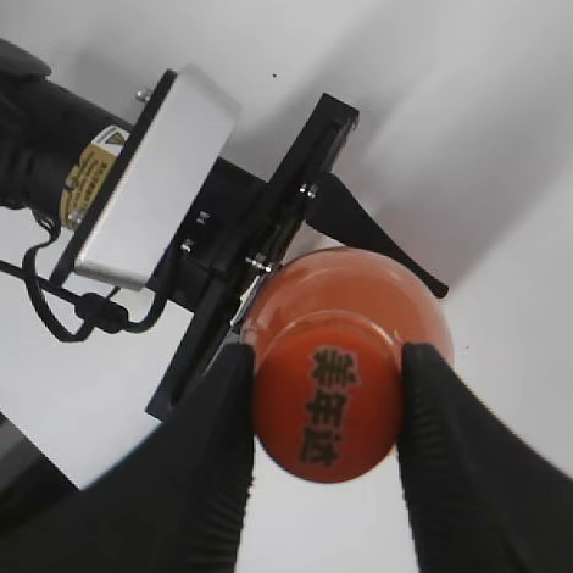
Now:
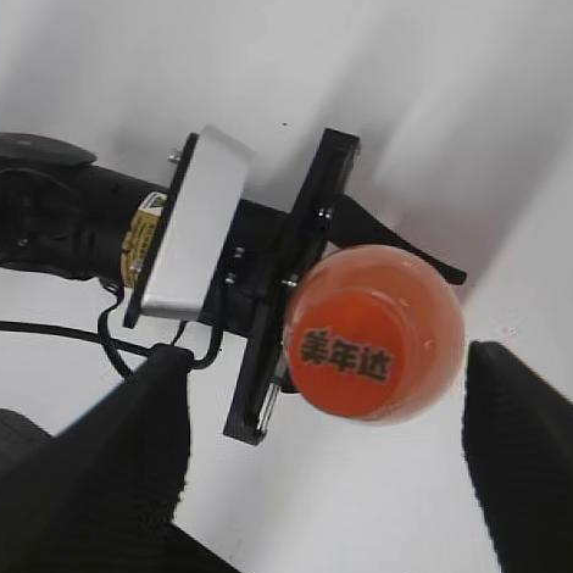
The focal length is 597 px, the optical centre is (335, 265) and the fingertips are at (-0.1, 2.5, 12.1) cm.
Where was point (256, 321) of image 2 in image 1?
[208, 297]
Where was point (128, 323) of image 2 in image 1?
[57, 279]
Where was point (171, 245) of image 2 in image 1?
[124, 197]
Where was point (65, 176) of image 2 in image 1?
[7, 87]
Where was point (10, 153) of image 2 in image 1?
out of view
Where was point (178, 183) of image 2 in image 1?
[142, 129]
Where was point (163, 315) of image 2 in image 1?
[100, 278]
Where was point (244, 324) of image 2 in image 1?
[193, 298]
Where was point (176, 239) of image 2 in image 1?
[131, 191]
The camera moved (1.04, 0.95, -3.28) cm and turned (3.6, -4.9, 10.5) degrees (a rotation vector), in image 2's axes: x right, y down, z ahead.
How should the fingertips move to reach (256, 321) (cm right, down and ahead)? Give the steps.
Same point in image 1: (208, 297)
Lens distortion: small
Corrected for the turn = (208, 297) rotated by (-3.6, 4.9, -10.5) degrees = (271, 352)
Parallax in y = 352 - 321 = 31 px
Pixels from centre = 352 - 265 = 87 px
Depth = (focal length * move down - pixels from centre * move ahead) / parallax = (597 * 0.95 - 87 * (-3.28)) / 31 = (567.15 - (-285.36)) / 31 = 852.51 / 31 = 27.5 cm
Right of the camera = (x - centre x) * depth / focal length = (256 - 335) * 27.5 / 597 = -3.6 cm
Down from the camera = (y - centre y) * depth / focal length = (321 - 265) * 27.5 / 597 = 2.6 cm
From the fingertips = (right, down, depth) - fingertips = (-3.6, 2.6, 27.5) - (-0.1, 2.5, 12.1) = (-3.5, 0.1, 15.4) cm
Between the fingers? no
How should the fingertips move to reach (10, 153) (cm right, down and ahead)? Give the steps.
Same point in image 1: out of view, so can't triangulate
Estimated depth ≈ 28.2 cm
Right of the camera ≈ -15.2 cm
Down from the camera ≈ -5.2 cm
From the fingertips = (right, down, depth) - fingertips = (-15.2, -5.2, 28.2) - (-0.1, 2.5, 12.1) = (-15.1, -7.7, 16.1) cm
Between the fingers? no
